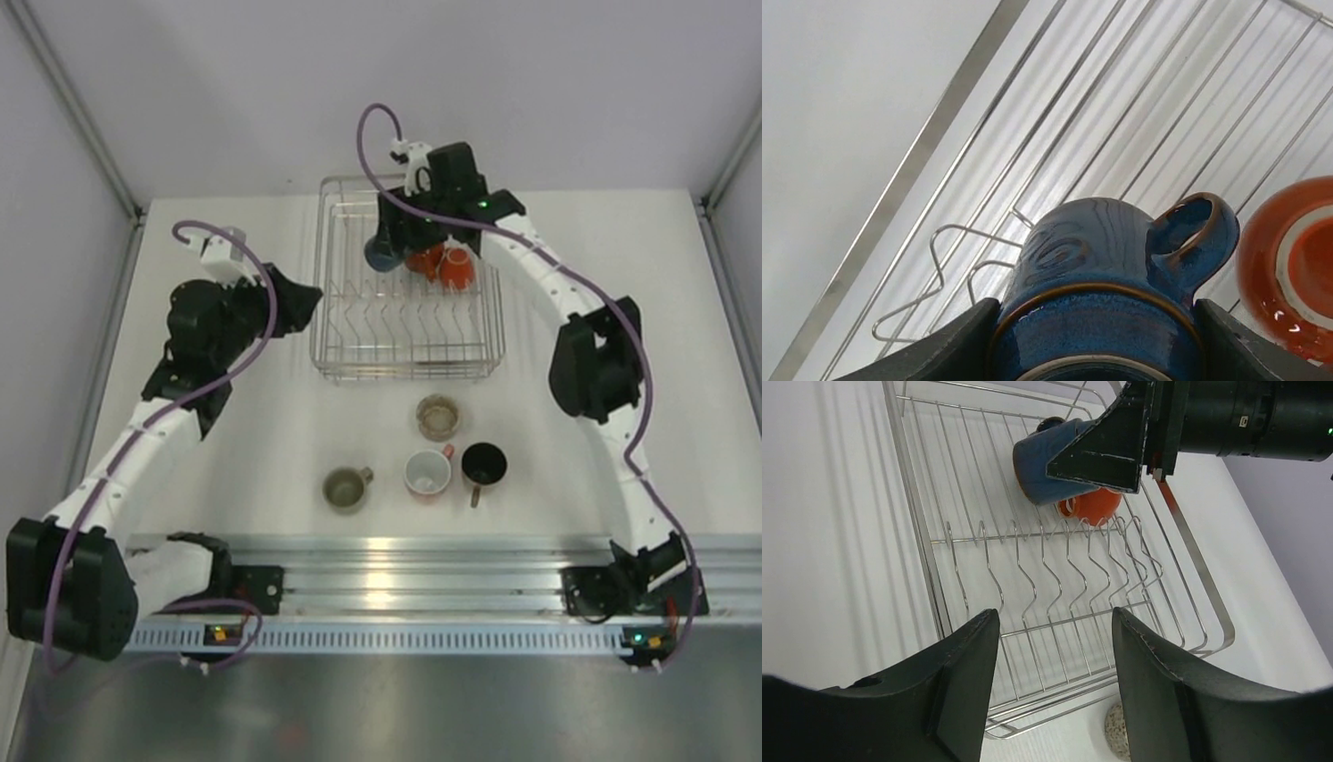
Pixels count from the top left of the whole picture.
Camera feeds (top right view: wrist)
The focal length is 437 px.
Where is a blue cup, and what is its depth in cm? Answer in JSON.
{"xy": [1093, 333], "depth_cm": 10.2}
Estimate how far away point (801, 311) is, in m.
0.379
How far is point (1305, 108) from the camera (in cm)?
25.4
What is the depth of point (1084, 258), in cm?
12.1
